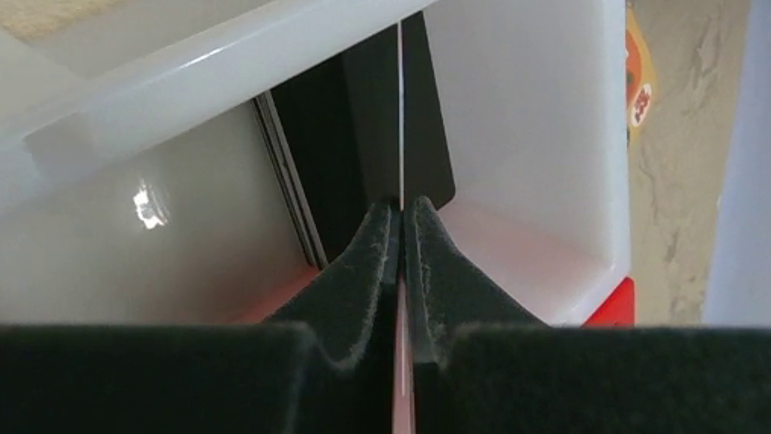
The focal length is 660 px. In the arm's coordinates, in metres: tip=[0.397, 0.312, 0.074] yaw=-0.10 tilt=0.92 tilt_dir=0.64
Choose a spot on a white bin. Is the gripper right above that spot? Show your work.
White bin: pixel (44, 190)
Spot straight below the gripper: (272, 150)
Gap right in the picture ≈ -0.075 m
Gap up in the picture ≈ 0.032 m, after correcting for the viewing angle (in raw pixels, the point is below the landing spot)
Picture right, in the arm's axes = (cos(yaw), sin(yaw)) = (cos(-0.10), sin(-0.10)) = (0.995, -0.100)
Picture up, in the arm's axes = (-sin(yaw), cos(yaw)) = (0.100, 0.995)
Move = gap right · picture right + gap up · picture up = -0.075 · (0.995, -0.100) + 0.032 · (0.100, 0.995) = (-0.071, 0.039) m
New position = tip + move = (0.397, 0.312) + (-0.071, 0.039) = (0.326, 0.351) m
Length of the move = √((-0.071)² + 0.039²) = 0.081 m
Lined up (within 0.02 m)? 0.081 ≥ 0.02, so no
